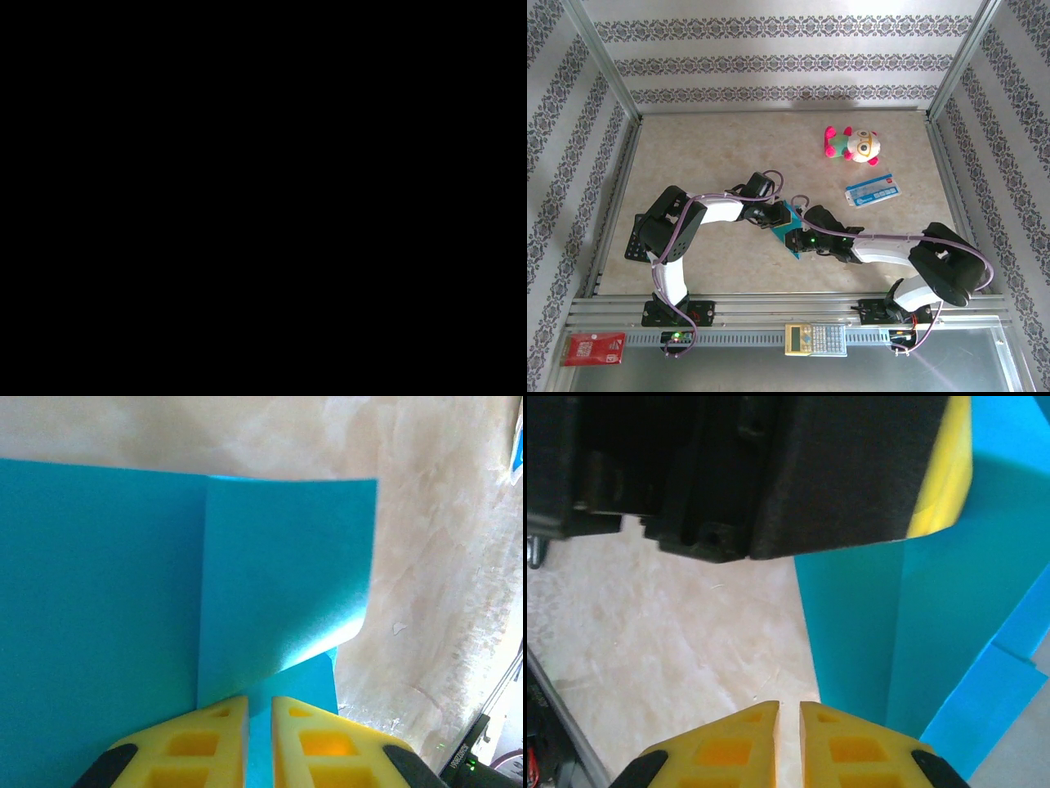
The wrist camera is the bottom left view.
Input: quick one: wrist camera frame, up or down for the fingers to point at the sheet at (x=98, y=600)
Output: up
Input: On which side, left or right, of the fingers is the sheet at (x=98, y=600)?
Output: left
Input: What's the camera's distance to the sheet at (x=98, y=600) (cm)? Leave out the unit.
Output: 6
